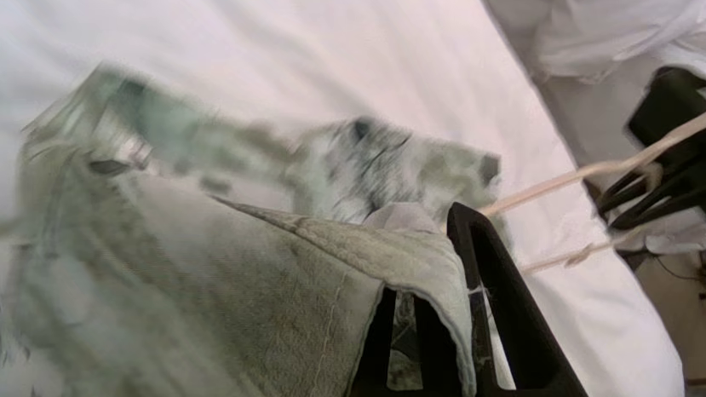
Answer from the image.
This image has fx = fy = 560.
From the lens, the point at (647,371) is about 54.2 cm away.
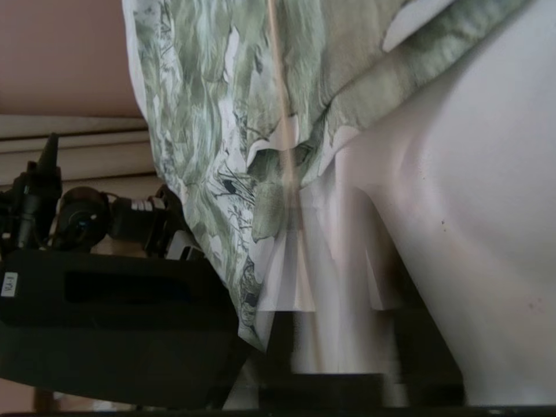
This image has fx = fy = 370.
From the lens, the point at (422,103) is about 11.5 cm away.
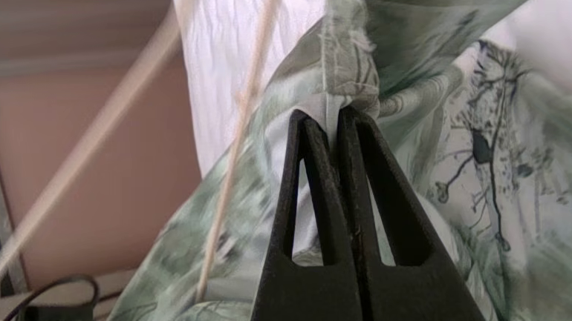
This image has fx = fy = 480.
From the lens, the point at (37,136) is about 154.9 cm away.
